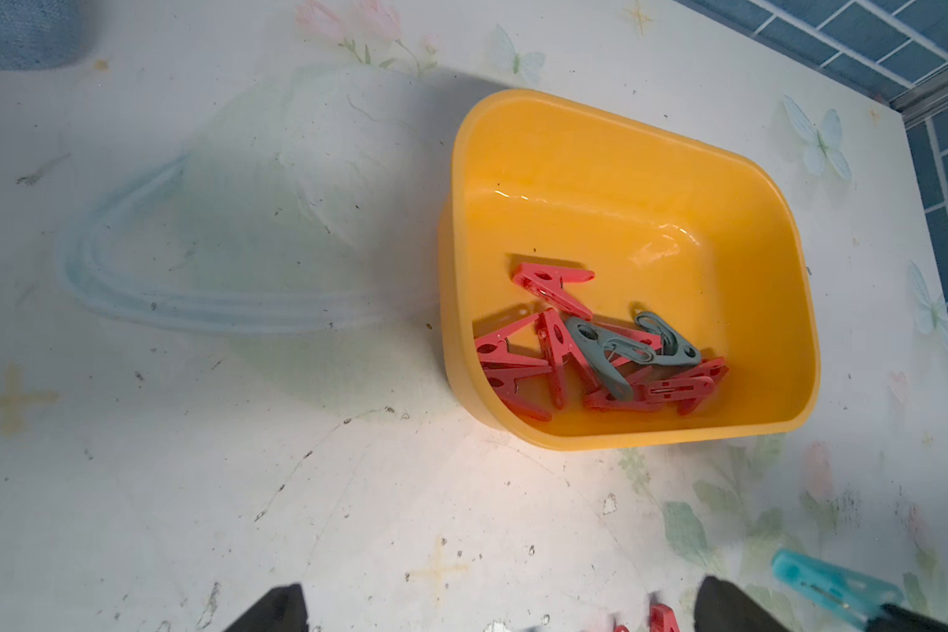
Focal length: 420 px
Along where the gripper points, the separation between its tips and the red clothespin at (540, 277) is 7.4 inches.
Laterally, the red clothespin at (540, 277) lies away from the gripper tips by 1.0 inches to the right.
According to the wrist camera, the red clothespin at (540, 277) sits relative to the claw's center line at 0.3 inches up.
